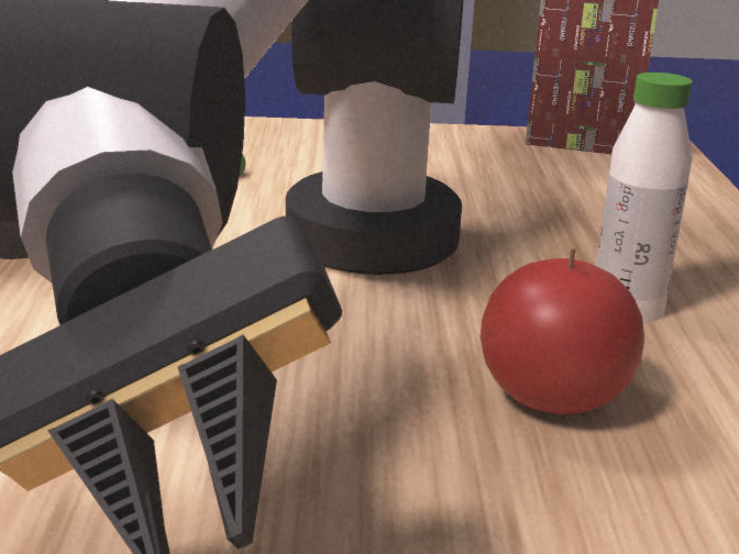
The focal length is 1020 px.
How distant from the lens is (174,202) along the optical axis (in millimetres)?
343

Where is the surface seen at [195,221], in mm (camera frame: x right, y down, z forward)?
(-59, -19, 346)

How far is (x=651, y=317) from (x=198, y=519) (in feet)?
1.03

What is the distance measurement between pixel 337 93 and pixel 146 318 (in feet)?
1.18

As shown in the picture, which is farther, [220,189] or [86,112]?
[220,189]

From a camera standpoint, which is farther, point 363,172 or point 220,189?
point 363,172

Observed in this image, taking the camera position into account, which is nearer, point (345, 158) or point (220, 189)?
point (220, 189)

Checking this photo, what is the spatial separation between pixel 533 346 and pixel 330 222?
211 millimetres

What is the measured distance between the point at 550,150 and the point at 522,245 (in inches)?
9.15

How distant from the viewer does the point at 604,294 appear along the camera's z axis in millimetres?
486

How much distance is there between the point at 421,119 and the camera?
655 mm

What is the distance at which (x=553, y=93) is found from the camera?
0.91 m

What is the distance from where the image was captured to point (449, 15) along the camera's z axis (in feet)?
1.98

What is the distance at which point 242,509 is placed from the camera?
0.895ft

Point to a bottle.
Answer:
(648, 191)

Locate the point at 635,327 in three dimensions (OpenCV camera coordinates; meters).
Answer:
(0.127, 0.024, 0.489)

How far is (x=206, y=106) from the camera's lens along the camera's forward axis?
38.3 cm

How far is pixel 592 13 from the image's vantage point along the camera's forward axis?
87.3cm
